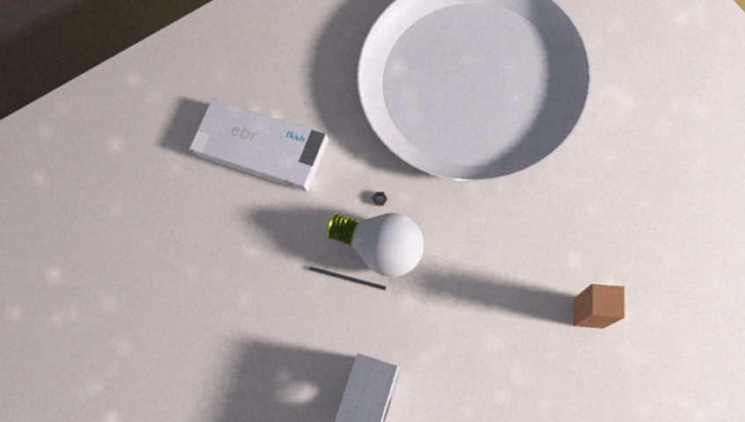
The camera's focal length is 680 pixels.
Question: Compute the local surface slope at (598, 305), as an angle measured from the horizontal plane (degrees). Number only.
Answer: 0

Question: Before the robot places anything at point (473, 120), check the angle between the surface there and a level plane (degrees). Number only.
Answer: 0

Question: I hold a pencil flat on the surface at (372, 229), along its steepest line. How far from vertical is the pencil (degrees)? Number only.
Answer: 56

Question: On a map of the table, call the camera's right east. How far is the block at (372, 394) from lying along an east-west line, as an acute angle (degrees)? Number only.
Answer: 72

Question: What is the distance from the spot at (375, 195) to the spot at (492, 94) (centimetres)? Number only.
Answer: 15.7

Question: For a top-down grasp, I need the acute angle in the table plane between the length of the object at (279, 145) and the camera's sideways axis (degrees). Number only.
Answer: 20

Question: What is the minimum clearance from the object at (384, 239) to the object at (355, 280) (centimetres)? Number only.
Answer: 1.4

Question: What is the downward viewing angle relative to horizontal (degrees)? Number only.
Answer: 73

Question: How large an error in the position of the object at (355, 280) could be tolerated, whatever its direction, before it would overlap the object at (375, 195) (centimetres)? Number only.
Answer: 7.5

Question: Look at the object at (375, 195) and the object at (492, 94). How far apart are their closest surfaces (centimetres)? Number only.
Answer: 3.7

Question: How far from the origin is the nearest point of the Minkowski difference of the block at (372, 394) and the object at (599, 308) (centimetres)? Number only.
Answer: 16.2

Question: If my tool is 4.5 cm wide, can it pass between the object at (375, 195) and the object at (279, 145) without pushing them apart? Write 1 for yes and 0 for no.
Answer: 1

